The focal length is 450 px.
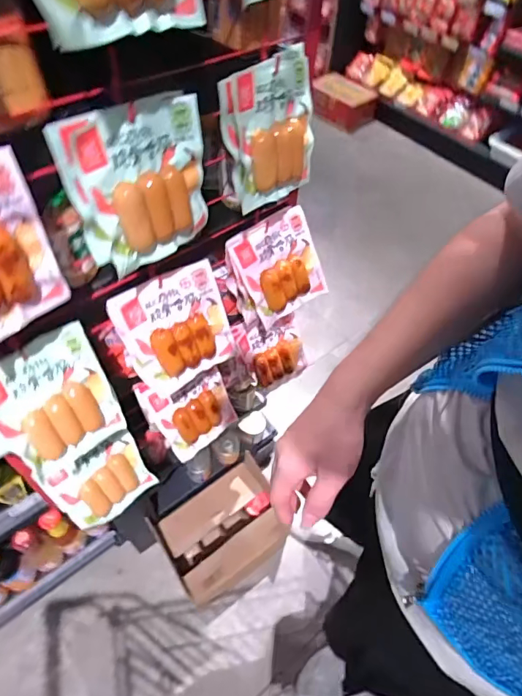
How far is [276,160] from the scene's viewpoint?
0.497 meters

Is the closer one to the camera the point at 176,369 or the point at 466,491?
the point at 466,491

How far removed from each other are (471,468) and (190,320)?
14.16 inches

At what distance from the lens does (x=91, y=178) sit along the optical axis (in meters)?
0.379

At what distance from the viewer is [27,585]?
1077 mm

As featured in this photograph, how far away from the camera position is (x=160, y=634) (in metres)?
1.194

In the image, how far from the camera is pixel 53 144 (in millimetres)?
359

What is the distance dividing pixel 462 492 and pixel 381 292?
1643 mm

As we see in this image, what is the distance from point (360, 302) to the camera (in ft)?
6.056

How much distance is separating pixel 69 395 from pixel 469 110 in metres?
2.644

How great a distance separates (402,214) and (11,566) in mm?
2036

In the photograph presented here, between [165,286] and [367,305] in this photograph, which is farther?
[367,305]

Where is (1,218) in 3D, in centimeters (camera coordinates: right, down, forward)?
(-20.6, -10.5, 35.2)

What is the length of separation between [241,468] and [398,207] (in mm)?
1590

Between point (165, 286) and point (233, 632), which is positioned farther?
point (233, 632)

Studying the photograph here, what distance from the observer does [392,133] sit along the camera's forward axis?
257.7cm

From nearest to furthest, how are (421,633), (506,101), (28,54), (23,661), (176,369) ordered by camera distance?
(28,54)
(421,633)
(176,369)
(23,661)
(506,101)

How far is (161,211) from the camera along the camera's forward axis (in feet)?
1.437

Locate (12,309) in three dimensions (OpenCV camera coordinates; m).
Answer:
(-0.219, -0.037, 0.397)

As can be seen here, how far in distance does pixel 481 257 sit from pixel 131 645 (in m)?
1.242

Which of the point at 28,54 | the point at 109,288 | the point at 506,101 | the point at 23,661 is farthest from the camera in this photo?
the point at 506,101

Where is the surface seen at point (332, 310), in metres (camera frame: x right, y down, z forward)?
(0.288, -0.163, 1.775)

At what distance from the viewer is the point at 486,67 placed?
2.122 metres
